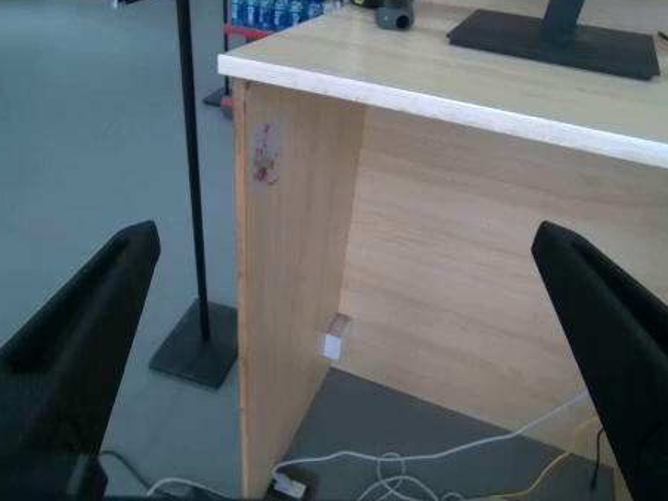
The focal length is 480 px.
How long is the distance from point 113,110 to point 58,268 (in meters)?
1.212

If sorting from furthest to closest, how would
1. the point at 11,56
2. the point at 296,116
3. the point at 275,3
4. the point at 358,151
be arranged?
the point at 11,56 → the point at 275,3 → the point at 358,151 → the point at 296,116

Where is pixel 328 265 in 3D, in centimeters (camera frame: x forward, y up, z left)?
(96.2, -3.2, 1.4)

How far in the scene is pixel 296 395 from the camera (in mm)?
1058

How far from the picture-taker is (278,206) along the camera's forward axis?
0.662 m

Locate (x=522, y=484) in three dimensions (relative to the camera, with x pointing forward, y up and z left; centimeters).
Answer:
(107.2, -52.2, -41.8)

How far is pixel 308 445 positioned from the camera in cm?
111.5

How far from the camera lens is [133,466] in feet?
3.526

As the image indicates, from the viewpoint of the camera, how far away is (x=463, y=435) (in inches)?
45.10

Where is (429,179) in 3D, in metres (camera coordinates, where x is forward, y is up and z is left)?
(0.906, 0.132, -0.176)

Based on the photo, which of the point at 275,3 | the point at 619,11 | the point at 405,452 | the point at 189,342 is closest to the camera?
the point at 619,11

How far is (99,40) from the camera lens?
3.234m

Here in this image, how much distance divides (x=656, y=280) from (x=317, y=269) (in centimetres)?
60.7

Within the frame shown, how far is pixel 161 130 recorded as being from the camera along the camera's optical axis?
2324mm

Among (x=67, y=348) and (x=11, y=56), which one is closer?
(x=67, y=348)

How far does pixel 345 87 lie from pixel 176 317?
118.5 cm

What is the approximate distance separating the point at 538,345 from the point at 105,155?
1.962 metres

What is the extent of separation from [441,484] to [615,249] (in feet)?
2.030

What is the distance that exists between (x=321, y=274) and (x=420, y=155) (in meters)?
0.292

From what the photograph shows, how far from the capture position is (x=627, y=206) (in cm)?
81.7

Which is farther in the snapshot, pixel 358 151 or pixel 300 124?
pixel 358 151

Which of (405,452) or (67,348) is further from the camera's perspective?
(405,452)

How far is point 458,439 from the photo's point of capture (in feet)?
3.737
